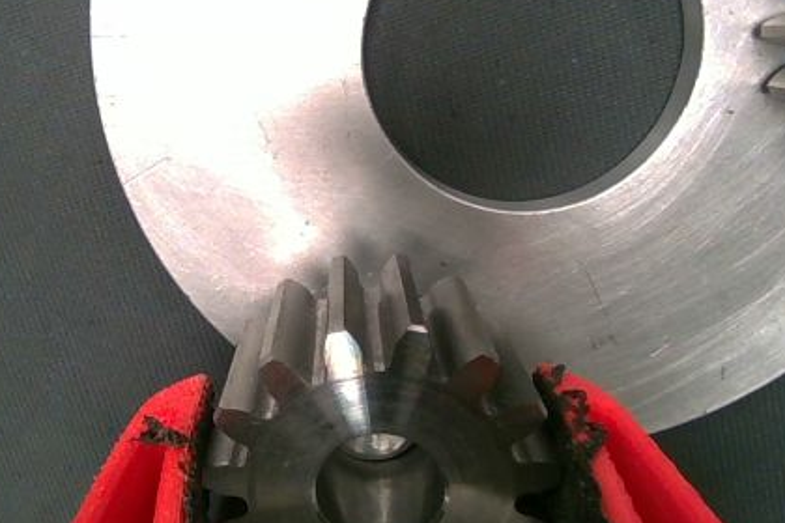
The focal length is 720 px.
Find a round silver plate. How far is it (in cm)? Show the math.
Pixel: (683, 279)
Endpoints: (98, 97), (774, 97)
Span in pixels = 774 - 98 = 676 px
Physical span ≈ 10.5 cm
Distance = focal length * physical span / span in pixels = 720 * 10.5 / 676 = 11.2 cm
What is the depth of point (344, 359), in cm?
8.1
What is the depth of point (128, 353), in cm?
13.4
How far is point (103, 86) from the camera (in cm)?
11.7
